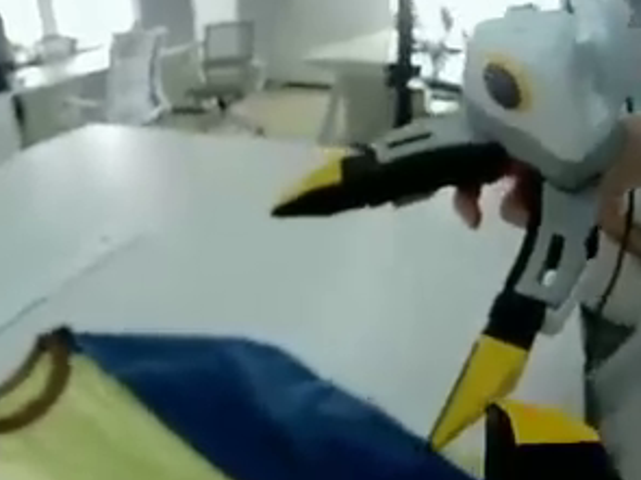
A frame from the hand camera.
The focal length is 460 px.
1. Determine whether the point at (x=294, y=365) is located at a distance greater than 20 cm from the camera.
yes
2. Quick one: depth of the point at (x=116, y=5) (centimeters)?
That's 532.8 cm.
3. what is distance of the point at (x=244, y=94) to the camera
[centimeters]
Close to 356.5 cm.
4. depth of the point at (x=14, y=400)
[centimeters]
32.3 cm, roughly.
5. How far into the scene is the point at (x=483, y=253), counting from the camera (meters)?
The camera is 0.573 m from the point at (x=483, y=253).
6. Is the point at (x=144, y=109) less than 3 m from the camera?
yes
